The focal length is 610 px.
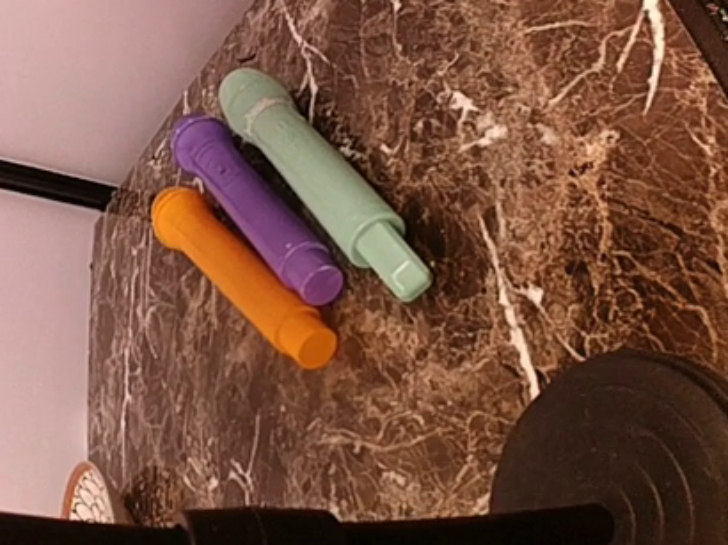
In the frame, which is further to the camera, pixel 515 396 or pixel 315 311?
pixel 315 311

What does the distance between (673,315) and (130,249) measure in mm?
568

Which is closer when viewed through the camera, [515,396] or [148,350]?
[515,396]

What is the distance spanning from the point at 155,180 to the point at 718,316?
55.1 centimetres

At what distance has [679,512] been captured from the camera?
149 millimetres

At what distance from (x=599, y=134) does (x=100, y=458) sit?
592mm

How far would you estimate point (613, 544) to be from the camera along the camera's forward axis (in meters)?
0.161

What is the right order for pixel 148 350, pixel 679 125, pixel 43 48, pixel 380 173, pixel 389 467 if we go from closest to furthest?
pixel 679 125 < pixel 389 467 < pixel 380 173 < pixel 148 350 < pixel 43 48

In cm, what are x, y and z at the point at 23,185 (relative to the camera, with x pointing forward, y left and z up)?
(74.3, 46.5, 12.4)

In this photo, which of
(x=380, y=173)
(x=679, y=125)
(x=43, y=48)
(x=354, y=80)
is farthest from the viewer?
(x=43, y=48)

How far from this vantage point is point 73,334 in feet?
2.387

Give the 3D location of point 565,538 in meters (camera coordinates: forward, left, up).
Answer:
(0.144, -0.054, -0.069)

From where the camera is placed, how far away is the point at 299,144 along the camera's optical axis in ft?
1.104

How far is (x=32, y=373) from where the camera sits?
66.9 centimetres

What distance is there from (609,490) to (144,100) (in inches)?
26.73

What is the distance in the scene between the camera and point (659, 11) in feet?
0.682

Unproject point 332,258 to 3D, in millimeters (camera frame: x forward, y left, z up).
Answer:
(327, 17, 8)

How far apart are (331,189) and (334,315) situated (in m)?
0.070

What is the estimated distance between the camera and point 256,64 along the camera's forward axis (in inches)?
18.48

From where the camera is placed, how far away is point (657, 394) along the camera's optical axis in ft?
0.537

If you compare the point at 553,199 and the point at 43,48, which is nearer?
the point at 553,199

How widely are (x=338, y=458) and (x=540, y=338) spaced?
13.4cm

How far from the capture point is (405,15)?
1.082 ft
